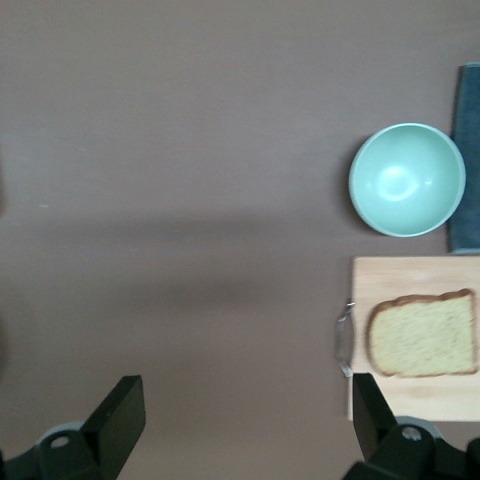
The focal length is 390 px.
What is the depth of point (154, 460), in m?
0.575
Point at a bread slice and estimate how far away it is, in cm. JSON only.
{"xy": [422, 334], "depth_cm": 52.4}
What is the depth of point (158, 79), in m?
0.494
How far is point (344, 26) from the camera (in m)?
0.480
